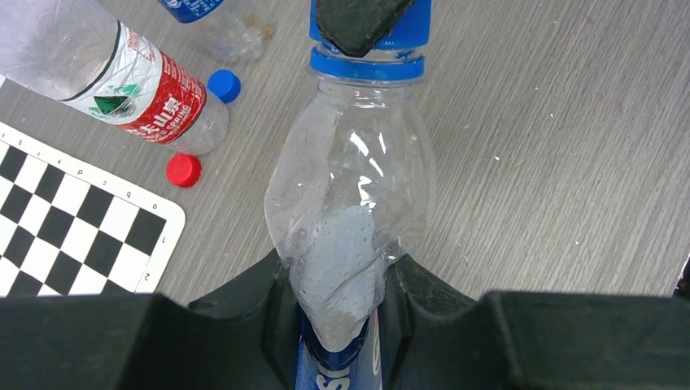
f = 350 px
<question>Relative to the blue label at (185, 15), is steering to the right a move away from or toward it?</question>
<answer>away from</answer>
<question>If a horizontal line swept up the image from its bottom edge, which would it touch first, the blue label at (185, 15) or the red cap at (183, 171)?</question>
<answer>the red cap</answer>
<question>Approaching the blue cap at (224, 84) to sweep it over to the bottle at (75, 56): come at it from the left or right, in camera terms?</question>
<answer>right</answer>
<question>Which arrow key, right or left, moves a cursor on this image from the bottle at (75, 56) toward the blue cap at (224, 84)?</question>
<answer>right</answer>
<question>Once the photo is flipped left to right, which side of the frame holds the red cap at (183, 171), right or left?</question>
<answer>right</answer>
